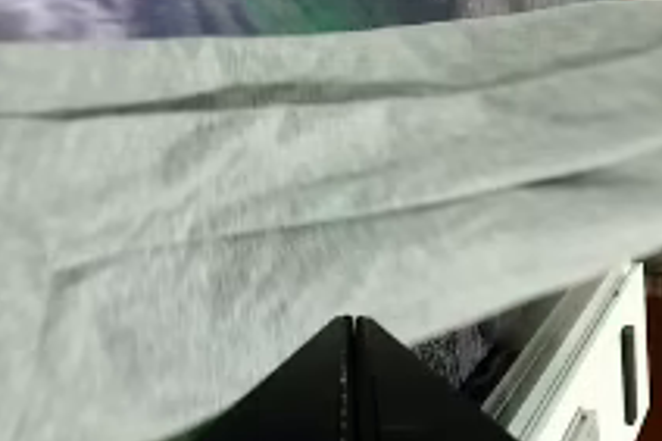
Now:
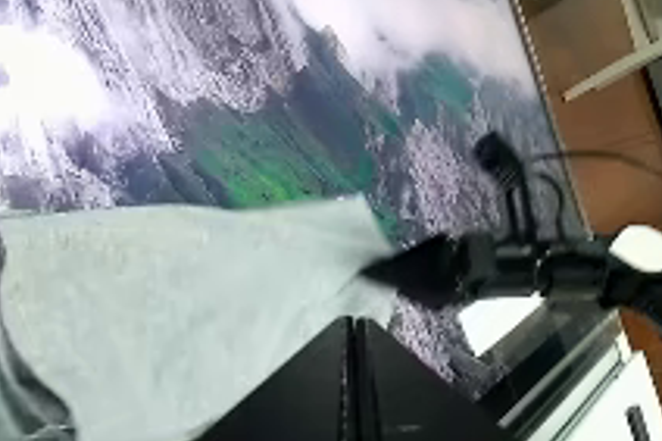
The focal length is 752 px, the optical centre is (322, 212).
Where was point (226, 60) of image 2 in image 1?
out of view
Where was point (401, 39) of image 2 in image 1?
out of view
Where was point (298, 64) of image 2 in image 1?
out of view
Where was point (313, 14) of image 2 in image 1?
out of view
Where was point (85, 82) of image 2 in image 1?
out of view
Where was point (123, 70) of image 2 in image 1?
out of view
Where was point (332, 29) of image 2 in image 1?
out of view
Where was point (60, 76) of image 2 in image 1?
out of view
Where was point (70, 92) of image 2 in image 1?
out of view
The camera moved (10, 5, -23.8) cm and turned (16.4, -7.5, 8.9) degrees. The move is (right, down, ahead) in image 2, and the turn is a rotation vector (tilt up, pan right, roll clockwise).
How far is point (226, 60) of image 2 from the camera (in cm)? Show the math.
Match in image 1: out of view, so can't triangulate
Depth by eye ≈ 68.5 cm
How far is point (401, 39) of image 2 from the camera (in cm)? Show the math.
Match in image 1: out of view, so can't triangulate
Depth by eye ≈ 95.1 cm
